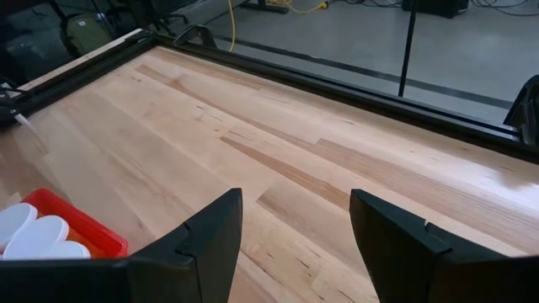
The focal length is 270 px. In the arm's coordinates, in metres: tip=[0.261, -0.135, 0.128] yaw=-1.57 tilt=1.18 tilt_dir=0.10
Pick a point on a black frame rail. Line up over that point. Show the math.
Black frame rail: at (498, 138)
Going straight down, the gripper lands: below the image
Gap right in the image ≈ 0.183 m
Gap up in the image ≈ 0.136 m
Image right, in the arm's axes = (cos(yaw), sin(yaw)) = (cos(-1.57), sin(-1.57)) = (0.001, -1.000)
Image up, in the arm's axes = (-sin(yaw), cos(yaw)) = (1.000, 0.001)
Move = gap right × image right + gap up × image up = 0.183 × (0.001, -1.000) + 0.136 × (1.000, 0.001) = (0.136, -0.183) m
Target = tip + move = (0.261, -0.135) + (0.136, -0.183) = (0.397, -0.318) m
Length of the move = √(0.136² + (-0.183)²) = 0.228 m
Lined up to begin with (within 0.02 m)? 0.228 ≥ 0.02, so no
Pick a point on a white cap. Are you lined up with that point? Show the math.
White cap: at (19, 215)
Going straight down, the gripper lands: below the image
Gap right in the image ≈ -0.257 m
Gap up in the image ≈ 0.067 m
Image right, in the arm's axes = (cos(yaw), sin(yaw)) = (cos(-1.57), sin(-1.57)) = (0.001, -1.000)
Image up, in the arm's axes = (-sin(yaw), cos(yaw)) = (1.000, 0.001)
Move = gap right × image right + gap up × image up = -0.257 × (0.001, -1.000) + 0.067 × (1.000, 0.001) = (0.067, 0.257) m
Target = tip + move = (0.261, -0.135) + (0.067, 0.257) = (0.328, 0.122) m
Length of the move = √(0.067² + 0.257²) = 0.266 m
Lined up (within 0.02 m)? 0.266 ≥ 0.02, so no
